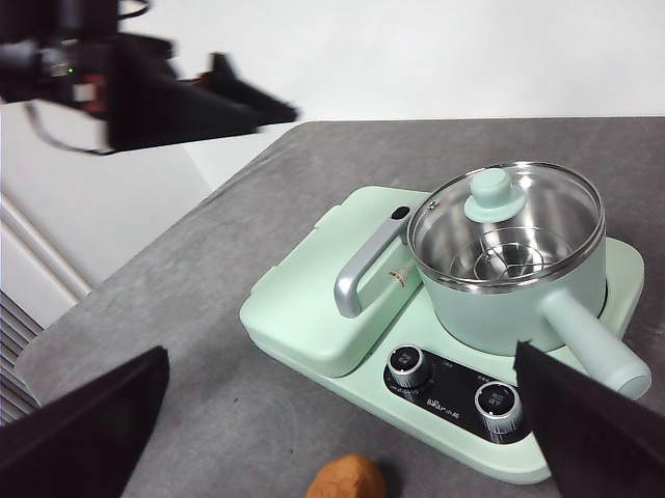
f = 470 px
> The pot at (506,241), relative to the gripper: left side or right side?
That's right.
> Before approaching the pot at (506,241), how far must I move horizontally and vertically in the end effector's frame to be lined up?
Move 5.4 inches to the right and 2.5 inches down.
